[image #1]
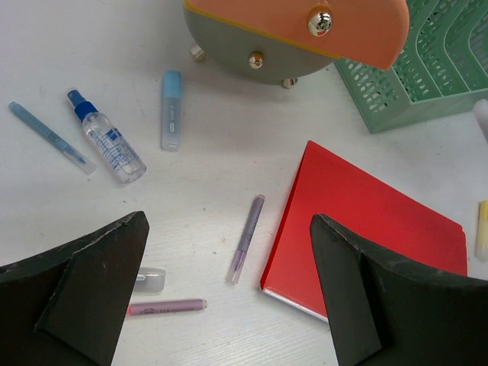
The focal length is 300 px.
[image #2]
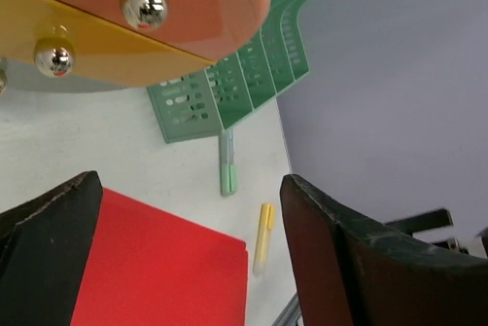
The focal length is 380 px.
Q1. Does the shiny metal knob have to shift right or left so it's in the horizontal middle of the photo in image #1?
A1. left

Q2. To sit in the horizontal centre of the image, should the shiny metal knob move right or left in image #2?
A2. right

